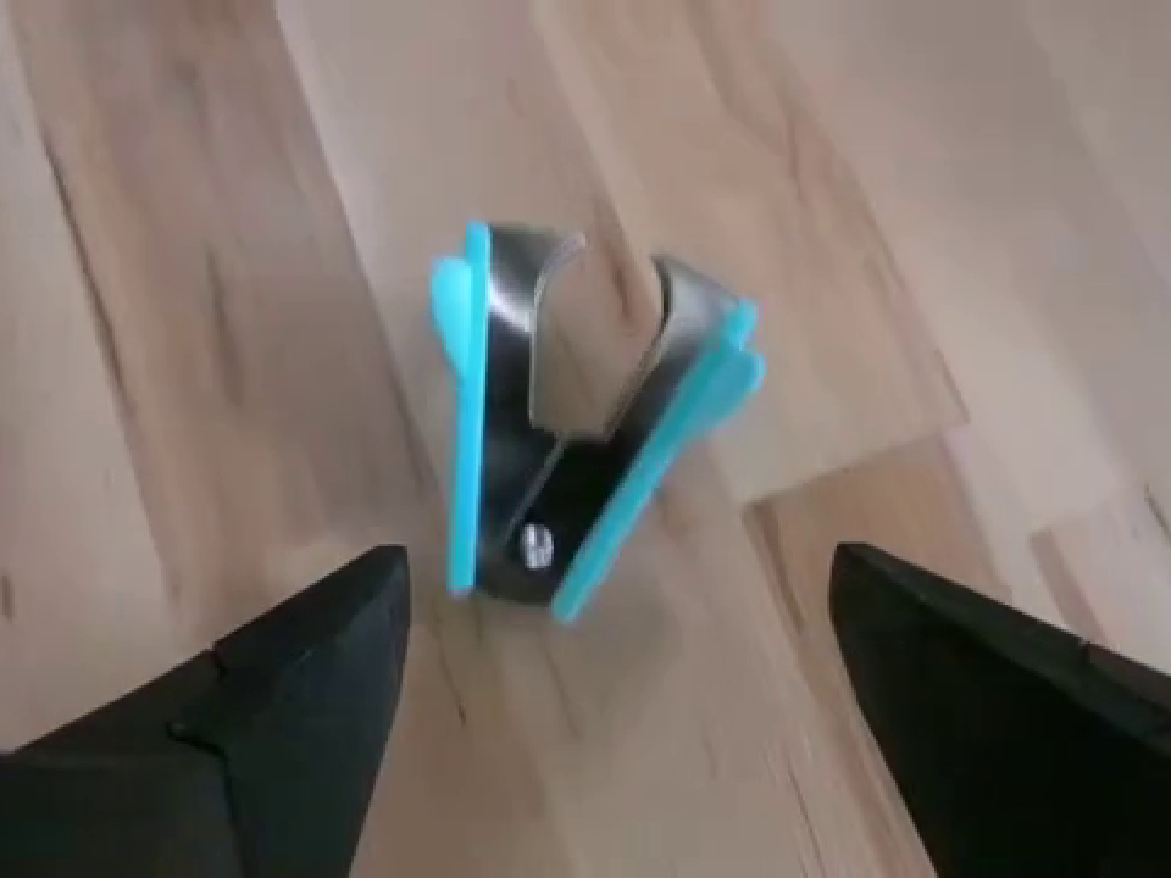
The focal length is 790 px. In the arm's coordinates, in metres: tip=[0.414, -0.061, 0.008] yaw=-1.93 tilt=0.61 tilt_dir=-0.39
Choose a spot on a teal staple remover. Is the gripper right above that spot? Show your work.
Teal staple remover: pixel (552, 491)
Going straight down, the gripper lands at: (623, 582)
Offset right in the picture ≈ -0.011 m
Offset up in the picture ≈ 0.013 m
Picture right, in the arm's axes = (cos(yaw), sin(yaw)) = (cos(-1.93), sin(-1.93)) = (-0.352, -0.936)
Picture up, in the arm's axes = (-sin(yaw), cos(yaw)) = (0.936, -0.352)
Move = offset right × picture right + offset up × picture up = -0.011 × (-0.352, -0.936) + 0.013 × (0.936, -0.352) = (0.016, 0.006) m
Target = tip + move = (0.414, -0.061) + (0.016, 0.006) = (0.430, -0.055) m
Length of the move = √(0.016² + 0.006²) = 0.017 m
Lined up (within 0.02 m)? 0.017 < 0.02, so yes
